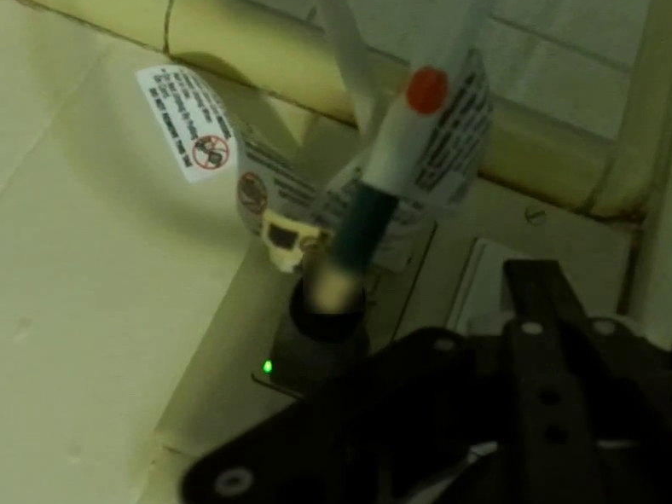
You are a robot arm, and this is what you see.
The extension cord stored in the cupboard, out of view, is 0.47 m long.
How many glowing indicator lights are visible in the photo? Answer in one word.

One

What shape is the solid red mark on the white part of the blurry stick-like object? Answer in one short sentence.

The red mark is round.

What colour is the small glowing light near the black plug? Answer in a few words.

Bright green

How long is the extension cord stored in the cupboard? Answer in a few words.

0.47 m

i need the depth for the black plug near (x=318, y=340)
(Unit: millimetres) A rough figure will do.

About 137 millimetres.

